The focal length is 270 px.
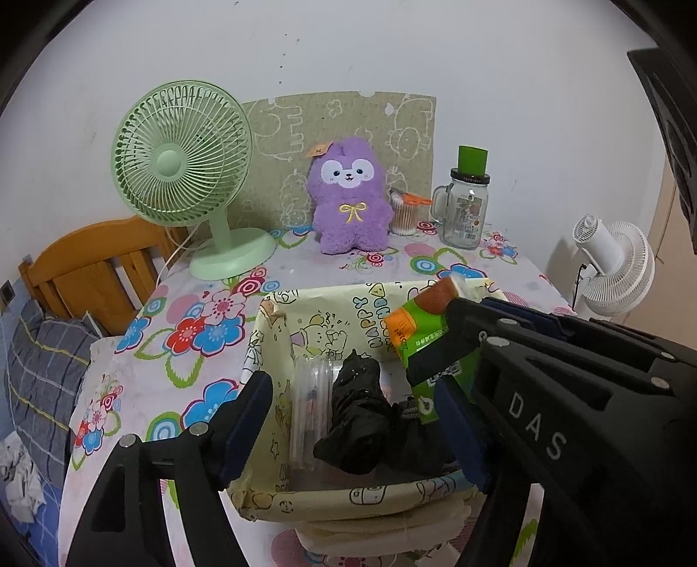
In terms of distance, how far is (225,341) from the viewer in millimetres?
303

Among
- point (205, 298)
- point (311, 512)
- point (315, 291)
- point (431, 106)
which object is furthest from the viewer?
point (431, 106)

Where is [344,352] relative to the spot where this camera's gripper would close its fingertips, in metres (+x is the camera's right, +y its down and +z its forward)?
(-0.006, 0.008, 0.110)

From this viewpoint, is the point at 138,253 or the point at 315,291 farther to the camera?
the point at 138,253

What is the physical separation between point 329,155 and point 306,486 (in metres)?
0.48

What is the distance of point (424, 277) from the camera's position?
1.296 ft

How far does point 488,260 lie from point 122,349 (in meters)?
0.62

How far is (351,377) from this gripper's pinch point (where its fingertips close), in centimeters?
8.0

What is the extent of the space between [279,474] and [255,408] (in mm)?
85

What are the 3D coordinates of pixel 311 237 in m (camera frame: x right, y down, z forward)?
(-0.078, -0.132, 0.513)

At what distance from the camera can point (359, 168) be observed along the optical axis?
423 mm

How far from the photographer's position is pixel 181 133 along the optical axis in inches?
9.11

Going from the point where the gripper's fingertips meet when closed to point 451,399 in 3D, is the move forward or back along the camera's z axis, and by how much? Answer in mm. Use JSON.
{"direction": "back", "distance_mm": 37}

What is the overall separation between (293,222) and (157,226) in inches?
12.73

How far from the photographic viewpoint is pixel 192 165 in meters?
0.26

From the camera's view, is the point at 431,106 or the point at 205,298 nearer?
the point at 205,298

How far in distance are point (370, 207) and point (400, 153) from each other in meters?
0.17

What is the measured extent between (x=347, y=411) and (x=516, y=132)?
0.67m

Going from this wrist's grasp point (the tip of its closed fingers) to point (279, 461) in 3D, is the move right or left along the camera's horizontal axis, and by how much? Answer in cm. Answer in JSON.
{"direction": "left", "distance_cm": 4.6}

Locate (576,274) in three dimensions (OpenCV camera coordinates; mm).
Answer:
(812, -109, 707)

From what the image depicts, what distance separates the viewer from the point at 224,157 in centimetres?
27.9

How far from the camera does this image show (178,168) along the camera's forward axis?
25.5 cm

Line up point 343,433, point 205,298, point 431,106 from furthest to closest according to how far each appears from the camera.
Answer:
point 431,106, point 205,298, point 343,433

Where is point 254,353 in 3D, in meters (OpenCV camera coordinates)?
(-0.061, 0.031, 0.160)

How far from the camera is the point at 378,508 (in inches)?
3.57

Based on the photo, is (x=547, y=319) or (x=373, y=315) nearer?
(x=547, y=319)

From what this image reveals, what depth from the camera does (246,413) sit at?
0.08 metres
